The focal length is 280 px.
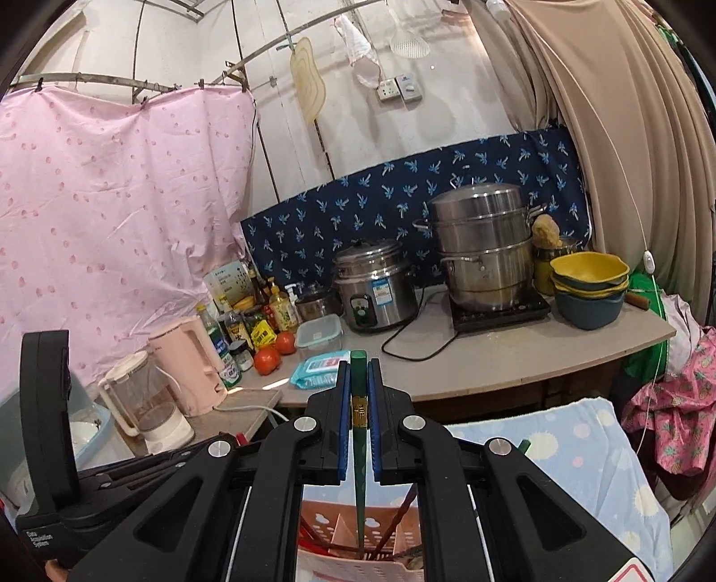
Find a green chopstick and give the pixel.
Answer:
(359, 447)

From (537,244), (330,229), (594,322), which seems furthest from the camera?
(330,229)

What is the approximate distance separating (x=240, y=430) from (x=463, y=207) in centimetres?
73.0

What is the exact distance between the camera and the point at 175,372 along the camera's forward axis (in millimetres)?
565

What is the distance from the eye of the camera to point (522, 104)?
0.74 meters

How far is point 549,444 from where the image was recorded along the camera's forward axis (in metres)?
0.33

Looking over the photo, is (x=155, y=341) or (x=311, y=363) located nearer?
(x=155, y=341)

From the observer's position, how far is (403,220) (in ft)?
3.29

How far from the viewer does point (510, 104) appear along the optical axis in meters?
0.79

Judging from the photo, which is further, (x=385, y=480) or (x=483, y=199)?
(x=483, y=199)

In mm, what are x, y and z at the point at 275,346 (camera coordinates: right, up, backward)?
(-282, -152, -886)

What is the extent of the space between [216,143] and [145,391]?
994mm

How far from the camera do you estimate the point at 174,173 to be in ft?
2.62

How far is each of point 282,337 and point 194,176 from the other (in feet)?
2.35

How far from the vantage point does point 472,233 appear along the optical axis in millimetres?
625

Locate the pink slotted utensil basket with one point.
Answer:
(353, 568)

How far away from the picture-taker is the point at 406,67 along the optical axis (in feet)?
2.80

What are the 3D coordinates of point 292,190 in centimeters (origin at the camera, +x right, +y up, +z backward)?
(-30.7, 50.1, -116.5)

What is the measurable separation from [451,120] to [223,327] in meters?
1.21
